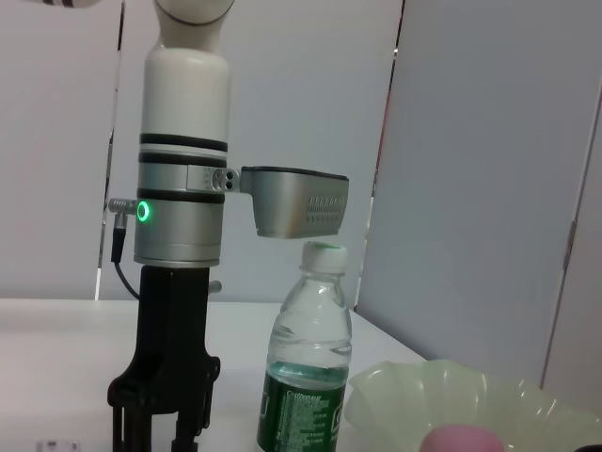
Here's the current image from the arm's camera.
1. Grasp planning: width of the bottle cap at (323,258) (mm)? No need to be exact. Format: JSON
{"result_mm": 21}
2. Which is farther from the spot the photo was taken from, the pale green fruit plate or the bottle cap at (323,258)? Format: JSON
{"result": "pale green fruit plate"}
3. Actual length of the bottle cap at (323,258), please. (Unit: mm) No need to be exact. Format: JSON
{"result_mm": 30}
